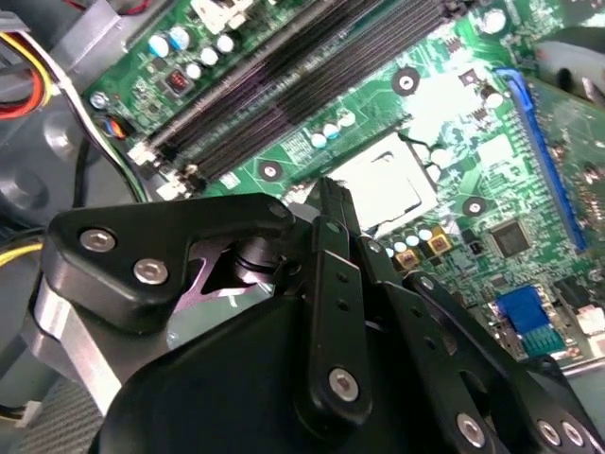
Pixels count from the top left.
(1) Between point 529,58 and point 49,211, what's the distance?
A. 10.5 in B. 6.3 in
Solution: A.
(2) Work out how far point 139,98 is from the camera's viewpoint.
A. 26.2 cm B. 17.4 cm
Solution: B.
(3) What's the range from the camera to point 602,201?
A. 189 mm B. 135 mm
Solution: B.
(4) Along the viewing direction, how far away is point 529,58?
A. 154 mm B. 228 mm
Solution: A.
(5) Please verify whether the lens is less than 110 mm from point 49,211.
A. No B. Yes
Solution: A.
